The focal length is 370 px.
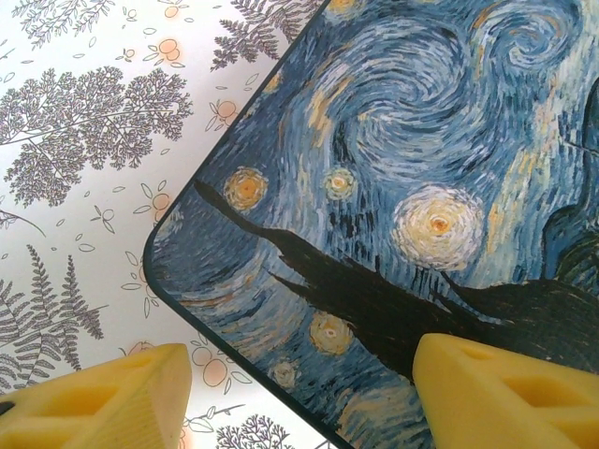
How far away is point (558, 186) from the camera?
3.77 inches

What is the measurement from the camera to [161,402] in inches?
3.21

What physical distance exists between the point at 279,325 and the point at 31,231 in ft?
0.588

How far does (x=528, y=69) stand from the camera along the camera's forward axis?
10.2cm

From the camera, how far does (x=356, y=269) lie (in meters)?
0.104

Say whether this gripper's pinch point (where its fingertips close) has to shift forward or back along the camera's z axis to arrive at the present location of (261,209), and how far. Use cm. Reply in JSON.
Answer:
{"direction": "forward", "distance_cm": 1.9}

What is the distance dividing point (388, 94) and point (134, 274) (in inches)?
6.03

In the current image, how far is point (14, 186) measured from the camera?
213 mm

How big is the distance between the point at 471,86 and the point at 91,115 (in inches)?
8.19

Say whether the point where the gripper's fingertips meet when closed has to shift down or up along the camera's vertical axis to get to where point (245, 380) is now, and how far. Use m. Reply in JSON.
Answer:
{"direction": "down", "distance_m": 0.038}

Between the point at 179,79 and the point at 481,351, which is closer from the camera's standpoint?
the point at 481,351

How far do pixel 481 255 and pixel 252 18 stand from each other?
0.616 ft

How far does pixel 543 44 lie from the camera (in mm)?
101

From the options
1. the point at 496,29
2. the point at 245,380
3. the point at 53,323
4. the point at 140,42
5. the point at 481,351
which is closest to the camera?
the point at 481,351

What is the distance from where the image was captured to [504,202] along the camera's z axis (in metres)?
0.098

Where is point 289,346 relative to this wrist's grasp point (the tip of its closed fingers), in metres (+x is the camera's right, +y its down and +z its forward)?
(-0.006, 0.001, 0.011)

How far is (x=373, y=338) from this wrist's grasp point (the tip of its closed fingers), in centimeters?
1.9

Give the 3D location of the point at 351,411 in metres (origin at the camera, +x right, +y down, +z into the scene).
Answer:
(0.013, 0.051, 0.099)

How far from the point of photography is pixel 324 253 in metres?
0.107

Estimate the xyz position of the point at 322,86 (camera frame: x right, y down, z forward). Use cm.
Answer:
(0.6, -4.4, 11.5)

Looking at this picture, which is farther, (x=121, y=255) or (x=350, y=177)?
(x=121, y=255)

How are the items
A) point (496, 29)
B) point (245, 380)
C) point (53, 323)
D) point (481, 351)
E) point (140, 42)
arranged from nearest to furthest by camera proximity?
point (481, 351), point (496, 29), point (245, 380), point (53, 323), point (140, 42)

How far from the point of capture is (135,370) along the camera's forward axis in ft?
0.248

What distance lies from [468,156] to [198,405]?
0.513ft

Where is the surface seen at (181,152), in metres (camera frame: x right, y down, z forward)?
(-0.067, -0.040, 0.199)

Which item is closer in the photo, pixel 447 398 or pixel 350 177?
pixel 447 398

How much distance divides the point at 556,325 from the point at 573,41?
0.077 m
